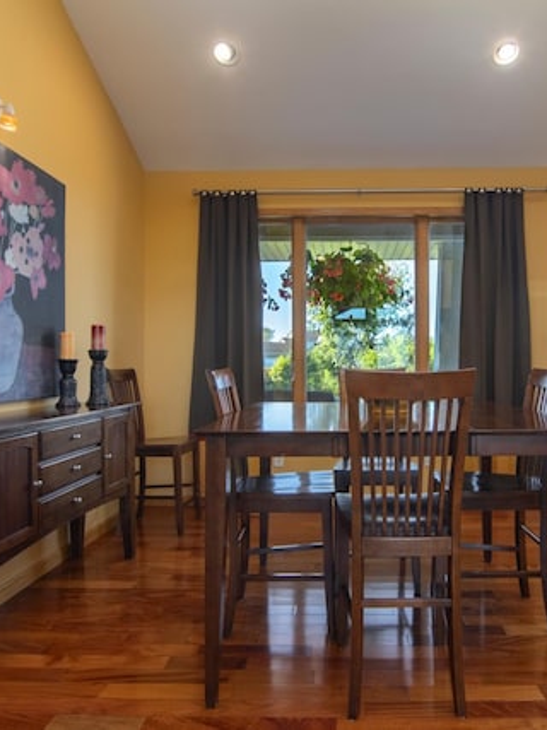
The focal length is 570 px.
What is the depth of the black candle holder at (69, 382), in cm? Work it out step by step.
Endpoints: (68, 358), (67, 413)
Physical size: about 27.4 cm
Size in pixels = sqrt((68 - 67)^2 + (413 - 358)^2) = 55 px
Distance = focal length * physical size / size in pixels = 570 * 27.4 / 55 = 284.0 cm
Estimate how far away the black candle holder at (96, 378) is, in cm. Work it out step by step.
Endpoints: (98, 347), (98, 409)
Physical size: about 33.0 cm
Size in pixels = 409 - 347 = 62 px
Distance = focal length * physical size / size in pixels = 570 * 33.0 / 62 = 303.4 cm
